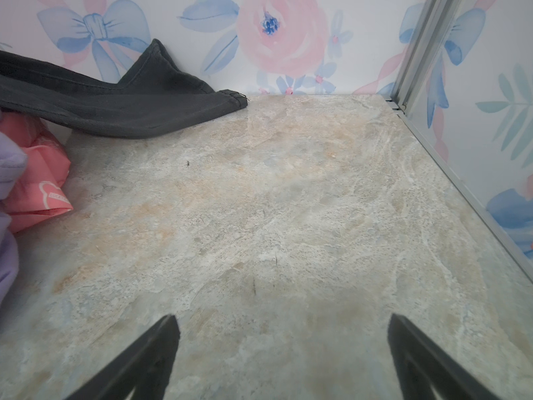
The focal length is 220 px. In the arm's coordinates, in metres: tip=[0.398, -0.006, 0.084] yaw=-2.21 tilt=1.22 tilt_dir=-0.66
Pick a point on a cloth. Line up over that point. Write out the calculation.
Cloth: at (159, 100)
Going straight down, the gripper lands at: (276, 362)
Offset right in the image: about -0.181 m
Offset up in the image: about 0.309 m
Image right, in the arm's axes = (cos(yaw), sin(yaw)) = (cos(-2.21), sin(-2.21)) = (-0.597, -0.803)
Image up, in the arm's axes = (-sin(yaw), cos(yaw)) = (0.803, -0.597)
Move = offset right * image right + offset up * image up = -0.181 * (-0.597, -0.803) + 0.309 * (0.803, -0.597) = (0.356, -0.039) m
Goal = tip + move = (0.398, -0.006) + (0.356, -0.039) = (0.754, -0.045) m
Distance to move = sqrt(0.356^2 + (-0.039)^2) = 0.358 m
Lined up to begin with (within 0.02 m)? 0.358 >= 0.02, so no
